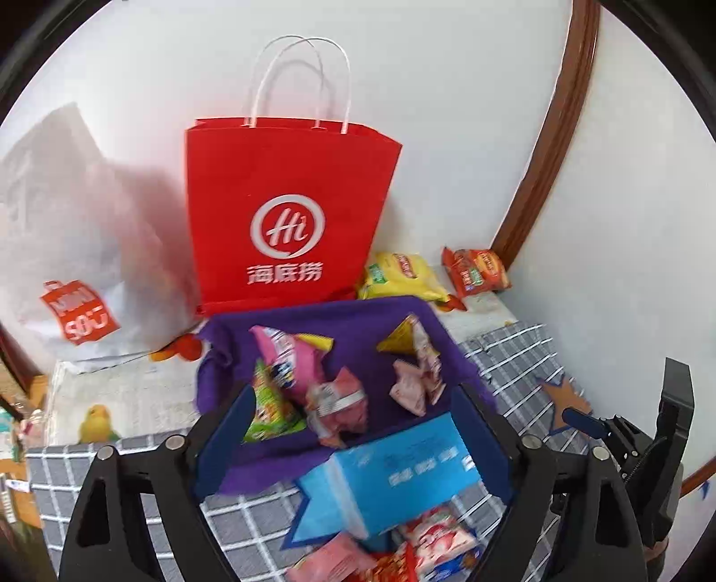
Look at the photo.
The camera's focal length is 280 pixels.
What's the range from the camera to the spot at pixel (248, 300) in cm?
34.9 cm

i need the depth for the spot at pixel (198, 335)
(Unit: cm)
30.4 cm

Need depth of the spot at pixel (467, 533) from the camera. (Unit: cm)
19.9 cm

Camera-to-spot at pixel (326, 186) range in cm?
27.6 cm

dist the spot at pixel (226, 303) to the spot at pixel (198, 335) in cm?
5.8 cm

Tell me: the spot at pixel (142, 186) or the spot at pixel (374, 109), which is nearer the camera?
the spot at pixel (142, 186)

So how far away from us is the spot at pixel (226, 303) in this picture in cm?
33.8 cm

